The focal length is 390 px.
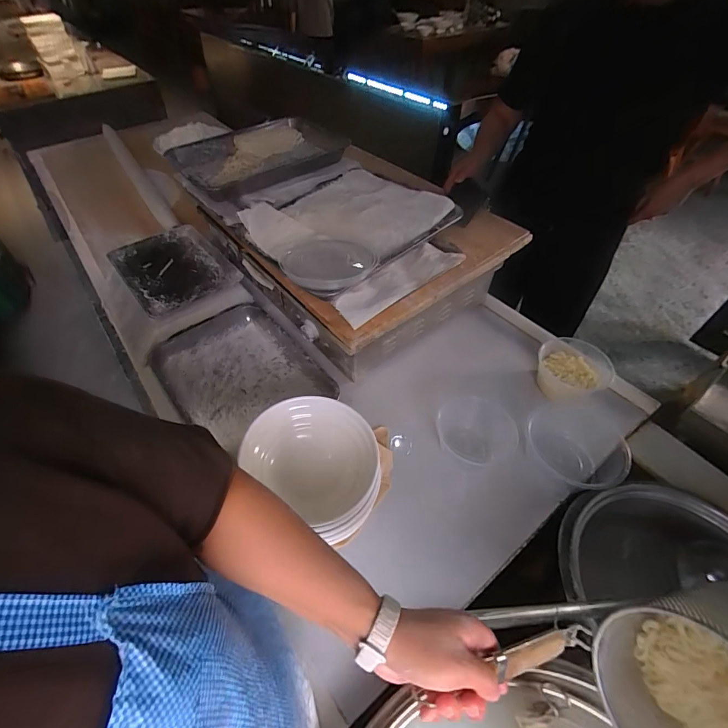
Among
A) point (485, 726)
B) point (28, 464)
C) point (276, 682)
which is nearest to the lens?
point (28, 464)

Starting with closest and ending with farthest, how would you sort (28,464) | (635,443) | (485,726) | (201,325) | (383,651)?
1. (28,464)
2. (383,651)
3. (485,726)
4. (635,443)
5. (201,325)

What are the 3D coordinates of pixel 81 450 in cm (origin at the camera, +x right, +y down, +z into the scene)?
(-16.7, 5.0, 22.0)

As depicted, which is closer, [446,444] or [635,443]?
[446,444]

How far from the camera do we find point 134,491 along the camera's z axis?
0.25m

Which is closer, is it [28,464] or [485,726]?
[28,464]

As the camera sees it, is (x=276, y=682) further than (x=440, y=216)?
No

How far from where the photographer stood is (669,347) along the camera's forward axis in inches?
84.76

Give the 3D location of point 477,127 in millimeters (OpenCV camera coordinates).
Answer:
(363, -782, 1284)

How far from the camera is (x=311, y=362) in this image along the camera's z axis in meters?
0.90

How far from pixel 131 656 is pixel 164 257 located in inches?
42.21

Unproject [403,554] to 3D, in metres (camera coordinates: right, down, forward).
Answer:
(0.065, 0.333, 0.708)

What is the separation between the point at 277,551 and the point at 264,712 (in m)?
0.12

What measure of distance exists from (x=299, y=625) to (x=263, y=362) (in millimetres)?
551

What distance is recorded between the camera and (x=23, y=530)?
0.18 meters

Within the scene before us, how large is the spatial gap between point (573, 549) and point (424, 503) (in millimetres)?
247

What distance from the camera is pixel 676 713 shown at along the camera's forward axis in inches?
17.52

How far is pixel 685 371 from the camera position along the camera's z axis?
2062 mm

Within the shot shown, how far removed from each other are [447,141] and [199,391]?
3.912 ft

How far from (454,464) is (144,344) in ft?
2.48

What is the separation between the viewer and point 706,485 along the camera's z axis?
2.649ft

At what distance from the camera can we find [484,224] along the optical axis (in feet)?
3.12

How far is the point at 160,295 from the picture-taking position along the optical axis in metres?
0.93
